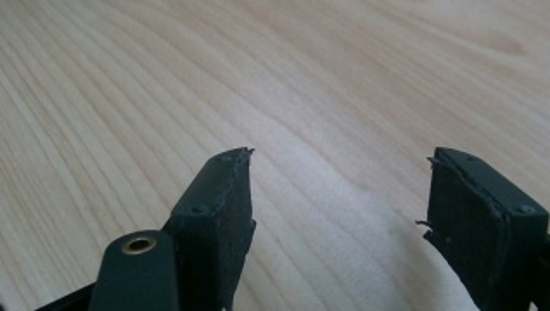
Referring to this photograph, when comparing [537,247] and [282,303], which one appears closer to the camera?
[537,247]

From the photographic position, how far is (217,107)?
153 mm

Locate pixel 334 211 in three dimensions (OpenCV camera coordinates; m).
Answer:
(0.020, 0.019, 0.125)

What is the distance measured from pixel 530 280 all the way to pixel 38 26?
222 millimetres

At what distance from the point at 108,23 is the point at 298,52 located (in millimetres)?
95

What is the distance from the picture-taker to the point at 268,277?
4.63 inches

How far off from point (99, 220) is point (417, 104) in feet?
0.405

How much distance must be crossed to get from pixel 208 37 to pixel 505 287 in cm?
15.2

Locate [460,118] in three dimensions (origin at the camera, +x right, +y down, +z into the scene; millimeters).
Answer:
(71, -14, 137)

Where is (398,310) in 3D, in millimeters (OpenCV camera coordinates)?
(36, 46, 108)

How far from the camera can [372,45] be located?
0.160 meters

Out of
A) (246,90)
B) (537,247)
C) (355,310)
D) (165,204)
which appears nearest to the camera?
(537,247)

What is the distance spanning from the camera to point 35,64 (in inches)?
7.03

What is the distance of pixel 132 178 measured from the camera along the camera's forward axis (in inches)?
5.58

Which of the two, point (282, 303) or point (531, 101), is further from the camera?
point (531, 101)

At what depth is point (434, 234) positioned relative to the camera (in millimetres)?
114

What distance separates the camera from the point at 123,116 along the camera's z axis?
157 mm

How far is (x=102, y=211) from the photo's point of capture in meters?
0.137

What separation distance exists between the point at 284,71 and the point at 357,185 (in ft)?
0.197

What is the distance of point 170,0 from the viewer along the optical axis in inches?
7.50

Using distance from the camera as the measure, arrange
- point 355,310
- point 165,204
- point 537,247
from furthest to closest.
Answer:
point 165,204 > point 355,310 > point 537,247

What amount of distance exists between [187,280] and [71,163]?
0.099 meters

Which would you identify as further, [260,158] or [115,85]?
[115,85]
